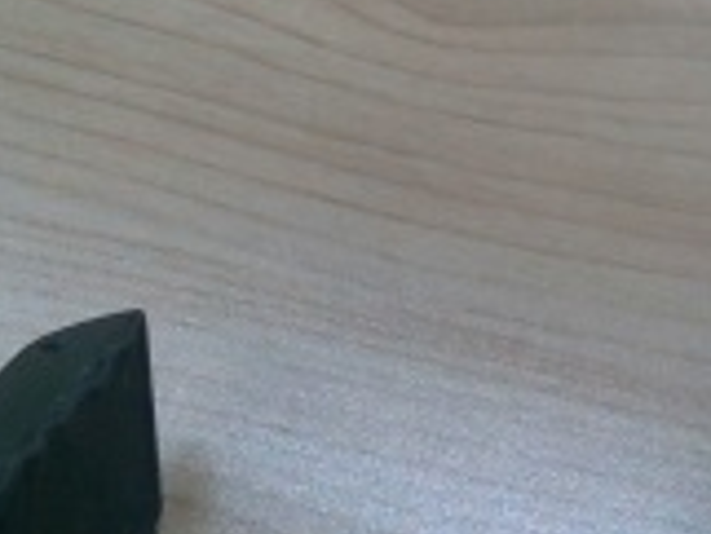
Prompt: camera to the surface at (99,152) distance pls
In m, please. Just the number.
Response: 0.132

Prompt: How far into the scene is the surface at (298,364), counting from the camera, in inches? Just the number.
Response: 4.5

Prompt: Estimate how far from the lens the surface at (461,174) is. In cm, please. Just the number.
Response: 12.7

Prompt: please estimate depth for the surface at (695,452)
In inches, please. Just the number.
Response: 4.1

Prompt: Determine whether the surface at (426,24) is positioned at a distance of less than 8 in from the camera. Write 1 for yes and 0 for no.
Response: 1

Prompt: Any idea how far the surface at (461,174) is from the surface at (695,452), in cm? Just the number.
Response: 4.7

